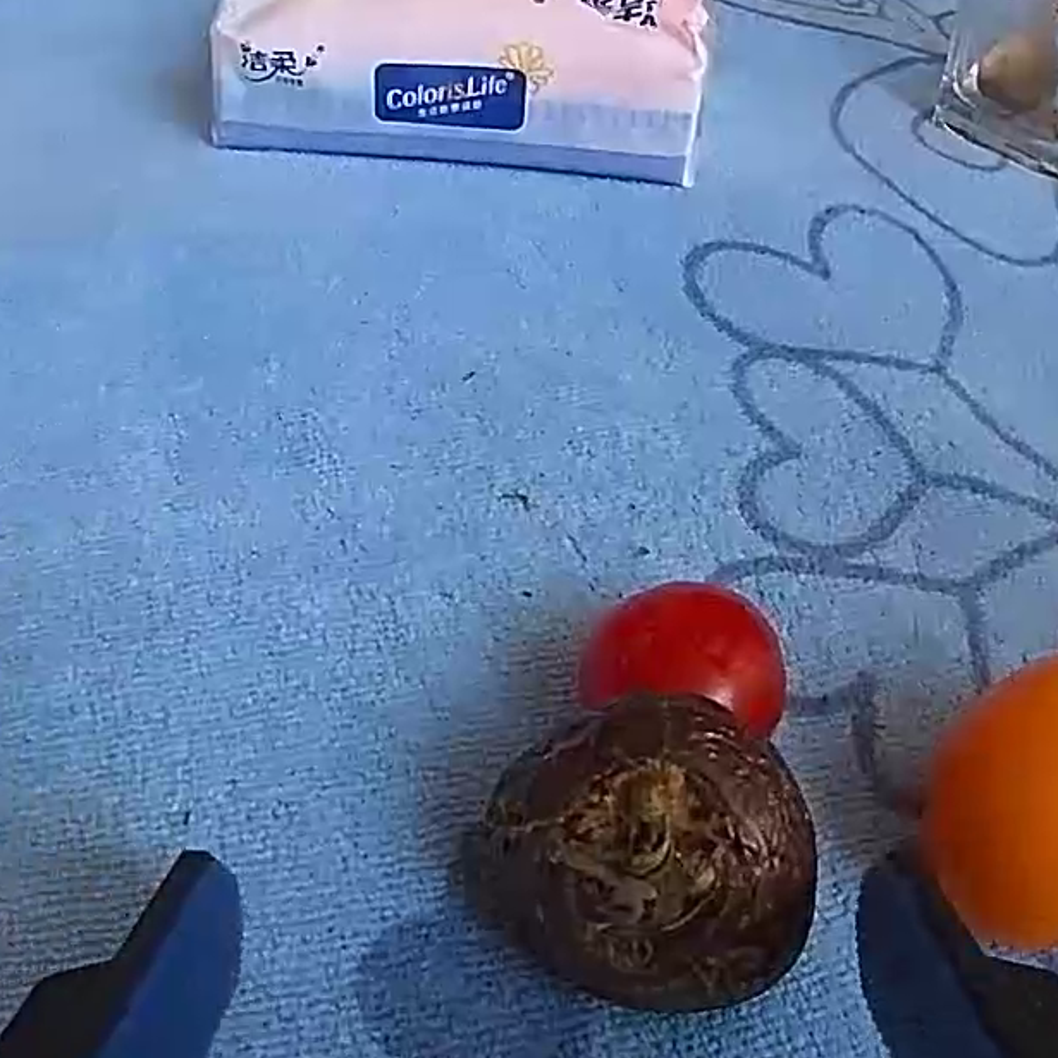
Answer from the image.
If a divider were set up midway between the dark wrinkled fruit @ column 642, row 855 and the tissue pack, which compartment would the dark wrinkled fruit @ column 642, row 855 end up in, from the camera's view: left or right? Right
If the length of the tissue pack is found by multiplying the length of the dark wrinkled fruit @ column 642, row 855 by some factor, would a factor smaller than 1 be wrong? Yes
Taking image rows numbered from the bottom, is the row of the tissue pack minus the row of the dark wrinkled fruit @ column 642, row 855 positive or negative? Positive
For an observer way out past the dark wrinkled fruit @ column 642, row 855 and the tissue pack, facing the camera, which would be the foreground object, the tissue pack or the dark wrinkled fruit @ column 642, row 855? The tissue pack
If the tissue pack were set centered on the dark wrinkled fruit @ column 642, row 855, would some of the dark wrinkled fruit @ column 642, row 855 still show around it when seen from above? No
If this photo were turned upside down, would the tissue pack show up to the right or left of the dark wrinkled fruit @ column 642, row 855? Right
